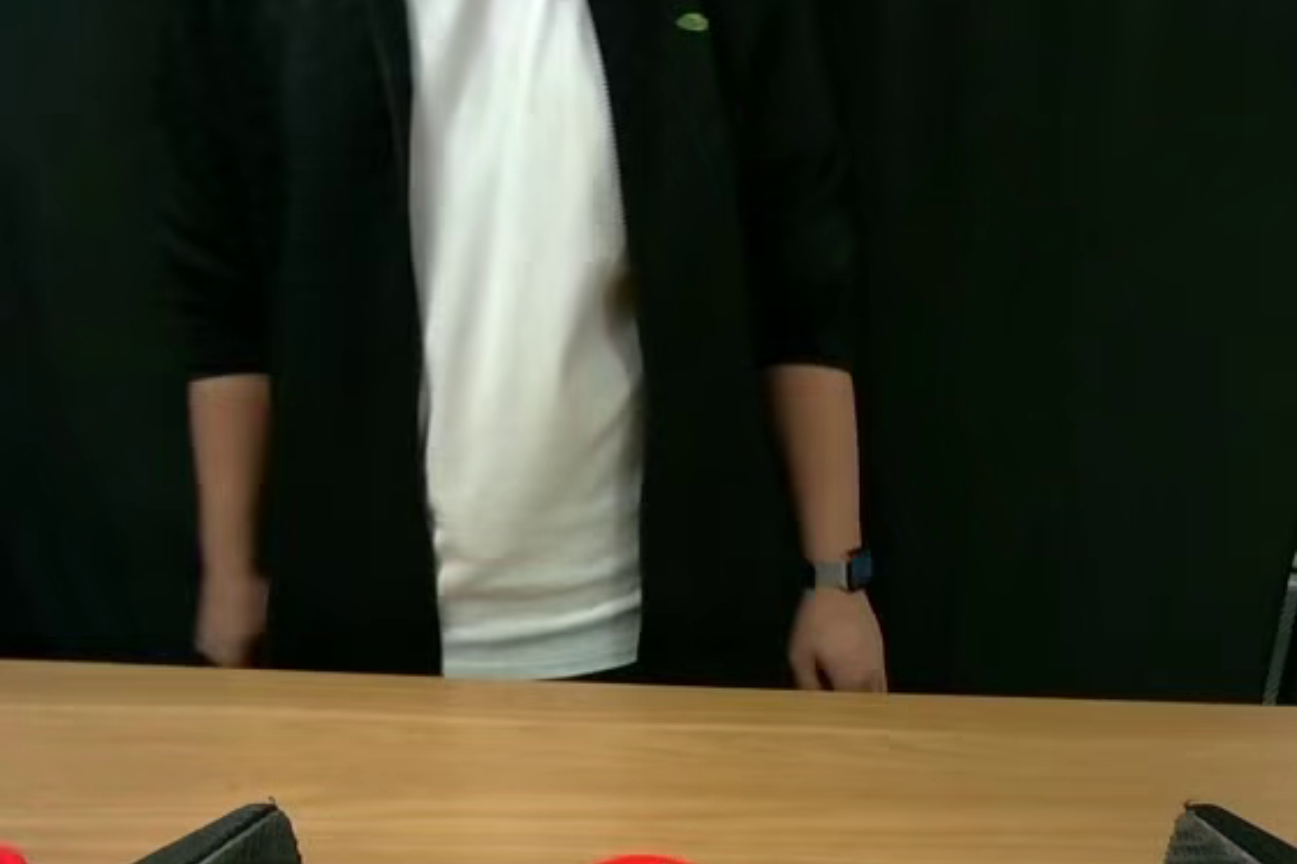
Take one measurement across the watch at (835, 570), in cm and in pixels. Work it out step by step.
True size: about 5.2 cm
Endpoints: (809, 570), (872, 570)
Size in pixels = 872 - 809 = 63 px
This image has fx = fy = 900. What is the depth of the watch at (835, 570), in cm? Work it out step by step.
Depth = focal length * true size / size in pixels = 900 * 5.2 / 63 = 74.3 cm
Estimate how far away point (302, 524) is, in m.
0.71
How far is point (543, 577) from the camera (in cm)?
70.4
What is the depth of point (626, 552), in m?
0.71
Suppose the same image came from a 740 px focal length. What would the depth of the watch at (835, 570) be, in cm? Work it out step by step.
Depth = focal length * true size / size in pixels = 740 * 5.2 / 63 = 61.1 cm
